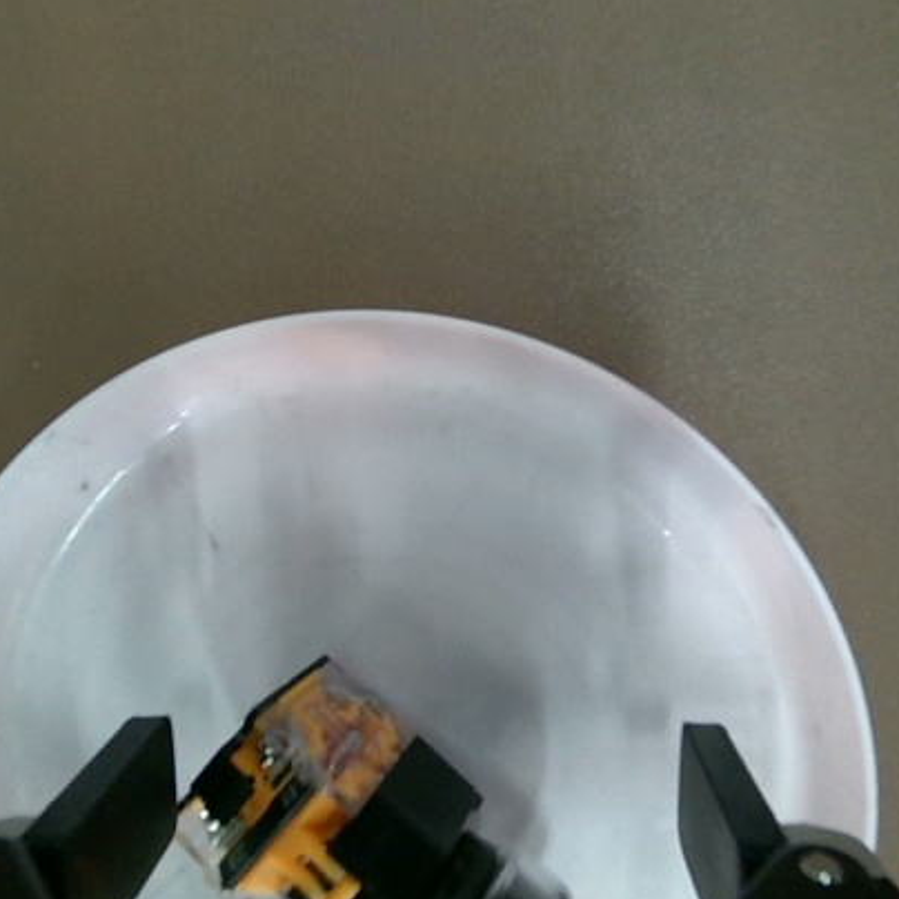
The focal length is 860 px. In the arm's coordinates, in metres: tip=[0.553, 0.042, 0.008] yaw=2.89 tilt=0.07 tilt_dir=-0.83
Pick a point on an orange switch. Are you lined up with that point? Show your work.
Orange switch: at (330, 797)
Going straight down, the gripper lands at: (436, 744)
Error right in the picture ≈ -0.015 m
Error up in the picture ≈ 0.000 m
Picture right, in the arm's axes = (cos(yaw), sin(yaw)) = (cos(2.89), sin(2.89)) = (-0.969, 0.249)
Picture up, in the arm's axes = (-sin(yaw), cos(yaw)) = (-0.249, -0.969)
Move = error right × picture right + error up × picture up = -0.015 × (-0.969, 0.249) + 0.000 × (-0.249, -0.969) = (0.015, -0.004) m
Goal = tip + move = (0.553, 0.042) + (0.015, -0.004) = (0.568, 0.038) m
Length of the move = √(0.015² + (-0.004)²) = 0.016 m
Lined up (within 0.02 m)? 0.016 < 0.02, so yes
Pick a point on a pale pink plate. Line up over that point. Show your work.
Pale pink plate: at (441, 475)
Going straight down, the gripper lands at: (436, 744)
Error right in the picture ≈ 0.001 m
Error up in the picture ≈ 0.050 m
Picture right, in the arm's axes = (cos(yaw), sin(yaw)) = (cos(2.89), sin(2.89)) = (-0.969, 0.249)
Picture up, in the arm's axes = (-sin(yaw), cos(yaw)) = (-0.249, -0.969)
Move = error right × picture right + error up × picture up = 0.001 × (-0.969, 0.249) + 0.050 × (-0.249, -0.969) = (-0.013, -0.048) m
Goal = tip + move = (0.553, 0.042) + (-0.013, -0.048) = (0.540, -0.006) m
Length of the move = √((-0.013)² + (-0.048)²) = 0.050 m
Lined up before the move (within 0.02 m)? 0.050 ≥ 0.02, so no
